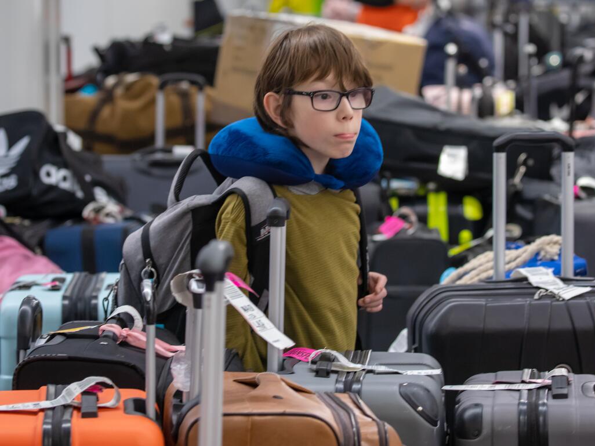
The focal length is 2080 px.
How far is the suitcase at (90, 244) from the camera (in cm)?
771.1
